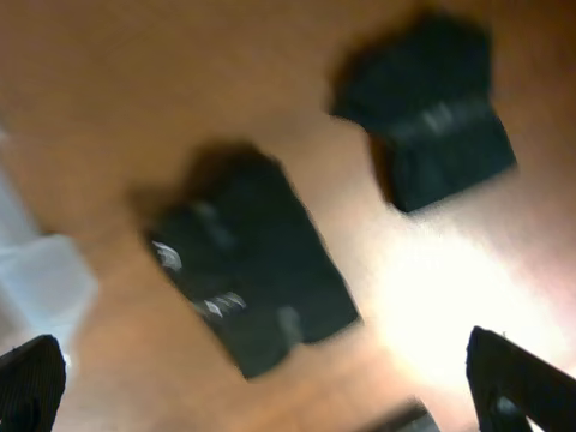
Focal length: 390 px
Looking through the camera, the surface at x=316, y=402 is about 42.3 cm away.
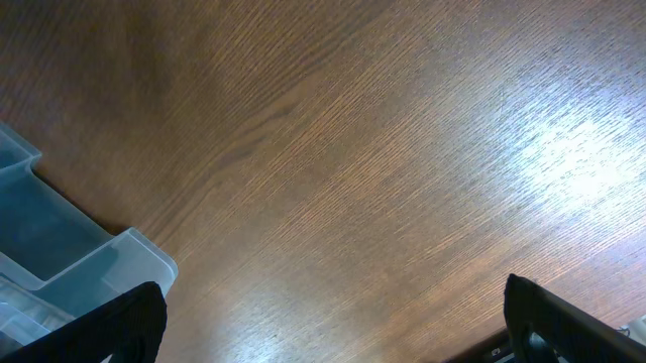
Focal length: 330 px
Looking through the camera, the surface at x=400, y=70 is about 25.1 cm away.
